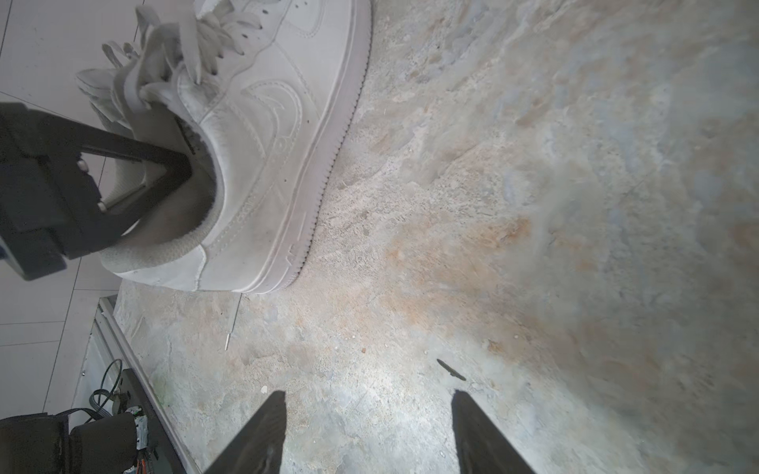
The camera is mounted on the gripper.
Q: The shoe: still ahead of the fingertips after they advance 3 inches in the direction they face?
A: Yes.
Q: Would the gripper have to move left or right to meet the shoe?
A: Left.
